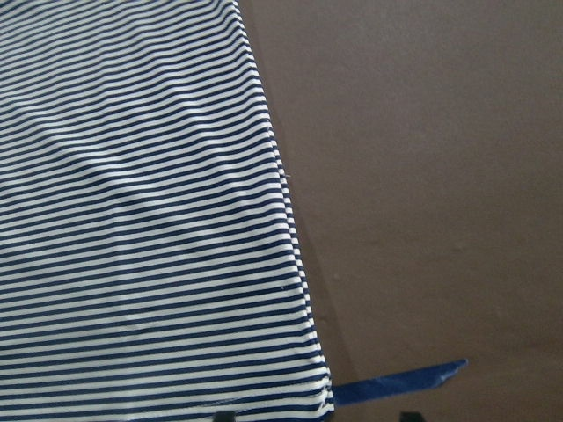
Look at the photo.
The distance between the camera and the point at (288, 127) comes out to 25.3 cm.
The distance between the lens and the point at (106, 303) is 25.5 cm.
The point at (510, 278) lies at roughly 20.5 cm from the camera.
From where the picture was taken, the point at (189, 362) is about 23.4 cm away.
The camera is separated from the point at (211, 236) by 24.7 cm.
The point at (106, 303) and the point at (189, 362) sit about 6.7 cm from each other.
